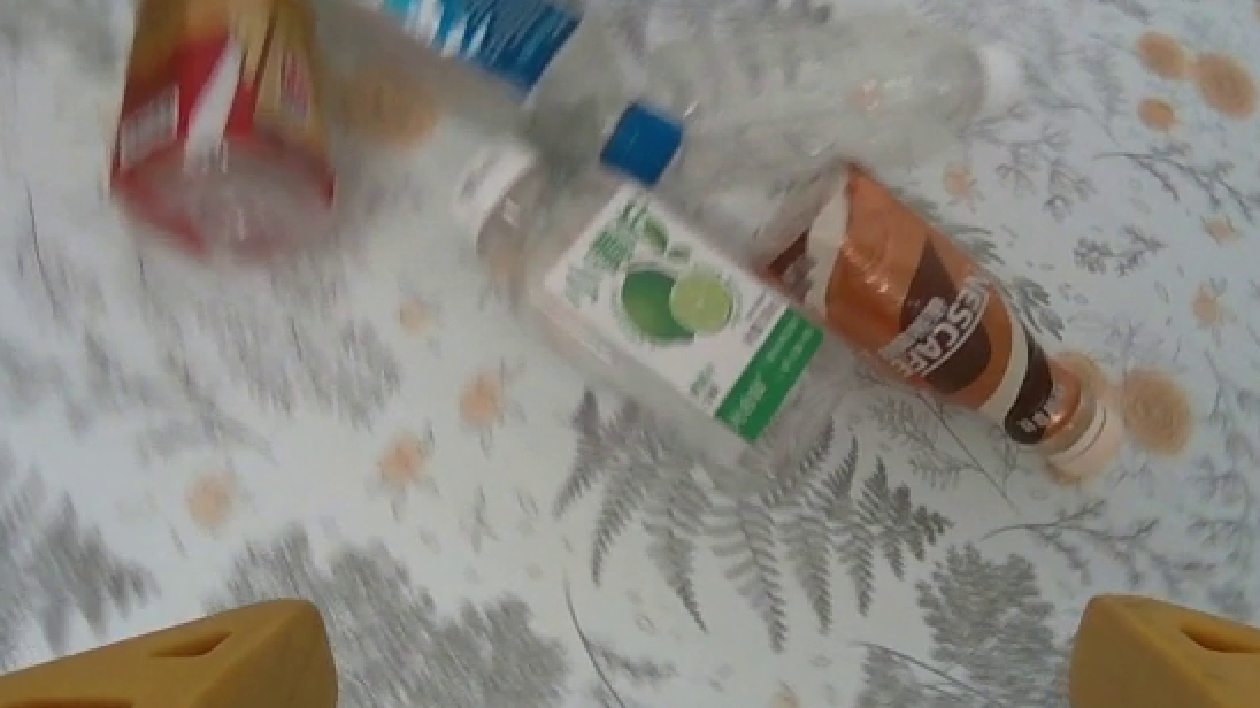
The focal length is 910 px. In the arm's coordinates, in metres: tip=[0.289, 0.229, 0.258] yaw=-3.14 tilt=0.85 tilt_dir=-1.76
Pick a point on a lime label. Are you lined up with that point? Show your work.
Lime label: at (640, 279)
Going straight down, the gripper lands at: (551, 657)
Error right in the picture ≈ 0.021 m
Error up in the picture ≈ 0.126 m
Picture right, in the arm's axes = (cos(yaw), sin(yaw)) = (cos(-3.14), sin(-3.14)) = (-1.000, -0.002)
Picture up, in the arm's axes = (-sin(yaw), cos(yaw)) = (0.002, -1.000)
Move = error right × picture right + error up × picture up = 0.021 × (-1.000, -0.002) + 0.126 × (0.002, -1.000) = (-0.021, -0.126) m
Target = tip + move = (0.289, 0.229) + (-0.021, -0.126) = (0.268, 0.103) m
Distance to move = √((-0.021)² + (-0.126)²) = 0.128 m
Lined up (within 0.02 m)? 0.128 ≥ 0.02, so no
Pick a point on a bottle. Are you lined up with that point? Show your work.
Bottle: at (665, 316)
Going straight down, the gripper lands at: (551, 657)
Error right in the picture ≈ 0.031 m
Error up in the picture ≈ 0.113 m
Picture right, in the arm's axes = (cos(yaw), sin(yaw)) = (cos(-3.14), sin(-3.14)) = (-1.000, -0.002)
Picture up, in the arm's axes = (-sin(yaw), cos(yaw)) = (0.002, -1.000)
Move = error right × picture right + error up × picture up = 0.031 × (-1.000, -0.002) + 0.113 × (0.002, -1.000) = (-0.031, -0.113) m
Target = tip + move = (0.289, 0.229) + (-0.031, -0.113) = (0.258, 0.116) m
Distance to move = √((-0.031)² + (-0.113)²) = 0.117 m
Lined up (within 0.02 m)? 0.117 ≥ 0.02, so no
